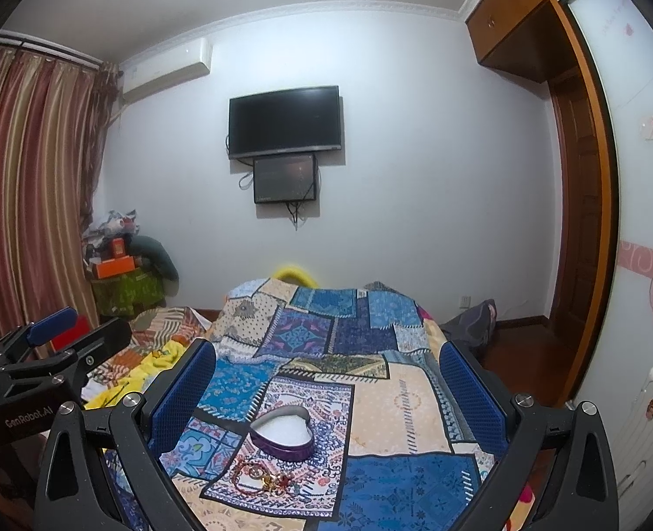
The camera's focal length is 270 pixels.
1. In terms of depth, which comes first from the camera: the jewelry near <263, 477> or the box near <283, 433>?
the jewelry
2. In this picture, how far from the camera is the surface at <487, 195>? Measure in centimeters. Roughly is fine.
roughly 157 centimeters
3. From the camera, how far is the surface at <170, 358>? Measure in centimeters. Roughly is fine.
roughly 71 centimeters
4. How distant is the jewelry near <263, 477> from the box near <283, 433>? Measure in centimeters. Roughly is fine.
roughly 8 centimeters
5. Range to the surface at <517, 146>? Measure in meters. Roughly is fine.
roughly 1.46 meters
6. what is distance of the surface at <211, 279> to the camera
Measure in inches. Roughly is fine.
roughly 72 inches
